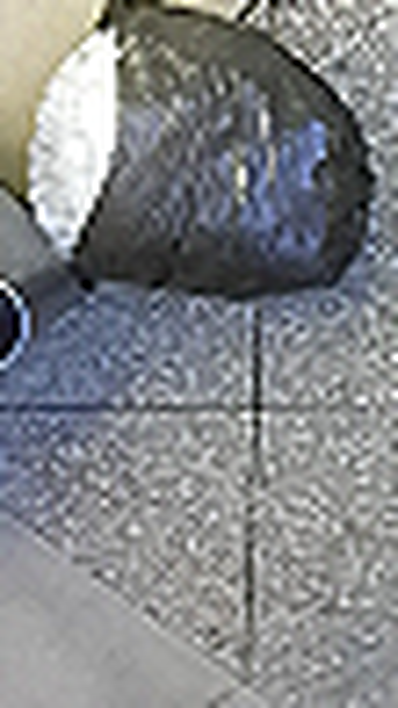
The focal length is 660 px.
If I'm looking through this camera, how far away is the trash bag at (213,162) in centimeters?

Approximately 65.2 cm.

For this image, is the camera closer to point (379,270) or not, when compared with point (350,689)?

yes

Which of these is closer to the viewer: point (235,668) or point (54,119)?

That would be point (54,119).

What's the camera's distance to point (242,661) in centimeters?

About 130.7 cm from the camera.

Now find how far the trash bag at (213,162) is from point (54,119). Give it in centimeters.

approx 17.0 cm

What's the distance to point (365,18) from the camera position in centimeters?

Maybe 78.9 cm.

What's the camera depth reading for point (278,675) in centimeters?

Its depth is about 131.7 cm.

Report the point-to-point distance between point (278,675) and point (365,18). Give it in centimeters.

Best guess: 118.6 cm.

